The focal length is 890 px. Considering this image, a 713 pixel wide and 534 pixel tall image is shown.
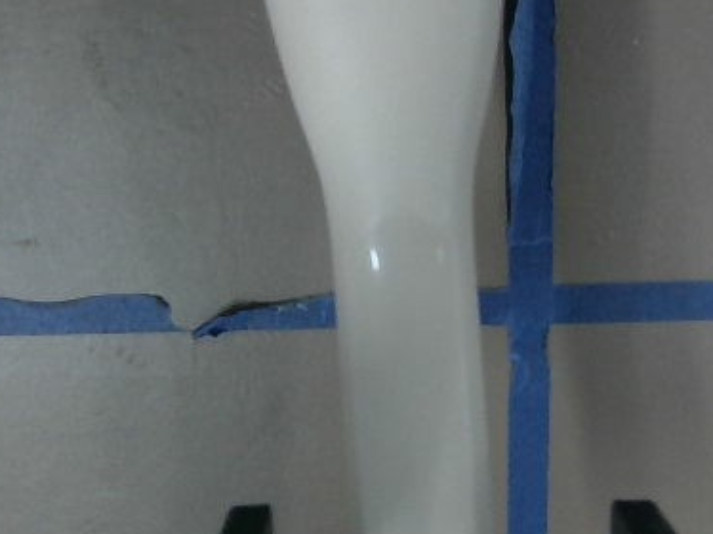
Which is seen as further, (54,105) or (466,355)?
(54,105)

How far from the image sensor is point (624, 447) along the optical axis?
21.5 cm

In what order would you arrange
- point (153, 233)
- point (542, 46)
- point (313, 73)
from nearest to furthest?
point (313, 73) → point (542, 46) → point (153, 233)

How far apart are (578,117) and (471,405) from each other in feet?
0.253

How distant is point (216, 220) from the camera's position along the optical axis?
0.201 m

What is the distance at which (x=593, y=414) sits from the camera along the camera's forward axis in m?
0.212

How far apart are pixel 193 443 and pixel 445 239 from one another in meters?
0.113

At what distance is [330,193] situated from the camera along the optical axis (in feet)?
0.463

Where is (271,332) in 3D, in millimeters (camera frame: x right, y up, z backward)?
(-20, -15, -210)

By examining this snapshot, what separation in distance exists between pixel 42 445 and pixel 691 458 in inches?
6.30

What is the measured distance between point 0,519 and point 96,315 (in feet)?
0.218

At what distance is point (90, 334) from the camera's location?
21.3 centimetres

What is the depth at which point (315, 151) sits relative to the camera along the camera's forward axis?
0.141 meters

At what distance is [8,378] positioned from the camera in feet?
0.718

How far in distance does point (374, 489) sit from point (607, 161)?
0.091 metres

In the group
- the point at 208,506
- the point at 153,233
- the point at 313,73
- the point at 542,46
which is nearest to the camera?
the point at 313,73

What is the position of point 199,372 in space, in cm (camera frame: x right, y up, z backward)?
(-3.8, -2.5, -21.5)

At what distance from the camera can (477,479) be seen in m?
0.140

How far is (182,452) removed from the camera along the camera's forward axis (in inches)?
8.81

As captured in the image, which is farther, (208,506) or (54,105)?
(208,506)

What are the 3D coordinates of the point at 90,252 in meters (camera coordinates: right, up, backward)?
(-0.061, 0.003, -0.206)

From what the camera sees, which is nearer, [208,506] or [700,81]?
[700,81]

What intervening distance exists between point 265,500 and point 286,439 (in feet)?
0.062
